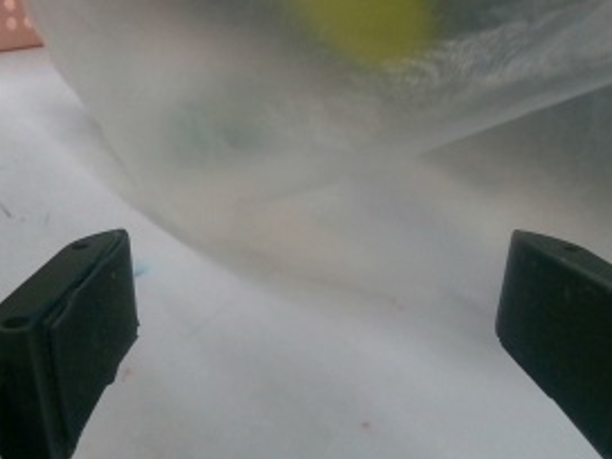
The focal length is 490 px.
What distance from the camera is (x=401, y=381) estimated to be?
0.228 m

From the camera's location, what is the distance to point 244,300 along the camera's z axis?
24.3 cm

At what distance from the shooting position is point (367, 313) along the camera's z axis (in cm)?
25.8

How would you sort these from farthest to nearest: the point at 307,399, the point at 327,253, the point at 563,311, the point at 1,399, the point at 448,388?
the point at 327,253 > the point at 448,388 > the point at 307,399 > the point at 563,311 > the point at 1,399

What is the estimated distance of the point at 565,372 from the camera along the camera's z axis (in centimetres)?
8.3

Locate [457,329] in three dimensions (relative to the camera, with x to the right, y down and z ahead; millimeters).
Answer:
(81, 54, 264)

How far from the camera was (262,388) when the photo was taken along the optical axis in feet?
0.674

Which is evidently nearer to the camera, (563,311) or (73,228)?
(563,311)

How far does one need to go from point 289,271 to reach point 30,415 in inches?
8.12

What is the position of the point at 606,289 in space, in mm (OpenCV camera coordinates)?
(45, 9, 75)

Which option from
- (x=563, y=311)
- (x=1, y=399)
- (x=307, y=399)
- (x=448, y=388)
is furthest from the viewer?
(x=448, y=388)

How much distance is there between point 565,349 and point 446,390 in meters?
0.159

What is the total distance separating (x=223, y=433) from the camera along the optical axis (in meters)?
0.186

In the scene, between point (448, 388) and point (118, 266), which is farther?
point (448, 388)

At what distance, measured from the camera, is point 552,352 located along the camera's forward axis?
0.086 metres

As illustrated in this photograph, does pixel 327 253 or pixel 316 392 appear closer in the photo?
pixel 316 392

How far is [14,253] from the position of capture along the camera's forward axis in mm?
230

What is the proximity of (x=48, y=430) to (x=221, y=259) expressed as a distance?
0.198 meters

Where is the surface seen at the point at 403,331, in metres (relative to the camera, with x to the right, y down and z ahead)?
(0.050, 0.053, 0.253)

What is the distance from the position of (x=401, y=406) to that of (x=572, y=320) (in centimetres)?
15.0

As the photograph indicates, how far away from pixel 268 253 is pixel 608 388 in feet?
0.690

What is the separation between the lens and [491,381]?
24.2cm

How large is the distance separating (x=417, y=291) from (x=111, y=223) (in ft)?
0.574
